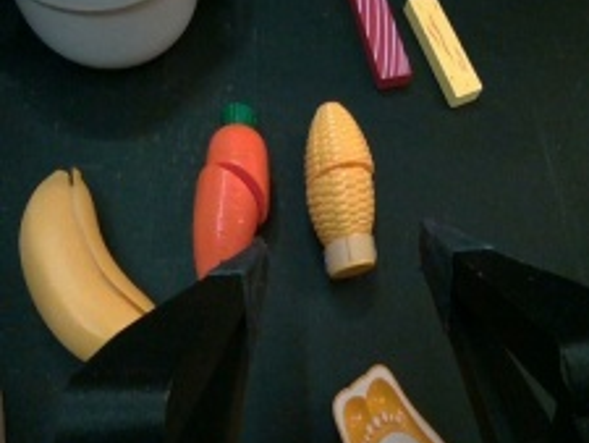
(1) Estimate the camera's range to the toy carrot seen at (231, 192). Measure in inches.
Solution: Approximately 7.9 inches.
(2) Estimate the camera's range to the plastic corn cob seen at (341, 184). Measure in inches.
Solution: Approximately 8.4 inches.
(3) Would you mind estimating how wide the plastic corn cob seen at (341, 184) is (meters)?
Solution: Approximately 0.035 meters.
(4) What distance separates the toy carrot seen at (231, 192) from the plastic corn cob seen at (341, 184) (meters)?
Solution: Approximately 0.056 meters.
